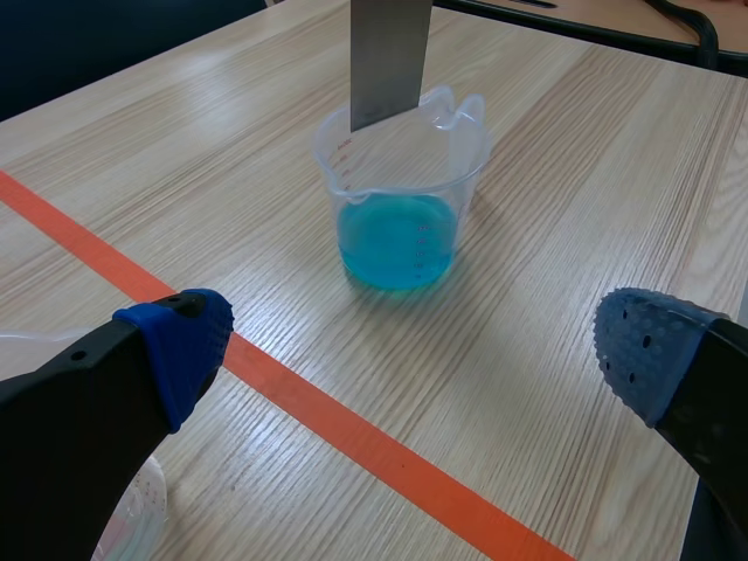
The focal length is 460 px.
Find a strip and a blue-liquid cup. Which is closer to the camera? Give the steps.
Strip: at (437, 493), depth ≈ 20.8 cm
Blue-liquid cup: at (403, 174), depth ≈ 29.7 cm
Comparison: 20.8 < 29.7
Closer to the camera: strip
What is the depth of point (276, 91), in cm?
44.2
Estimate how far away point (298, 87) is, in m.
0.45
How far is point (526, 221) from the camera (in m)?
0.32
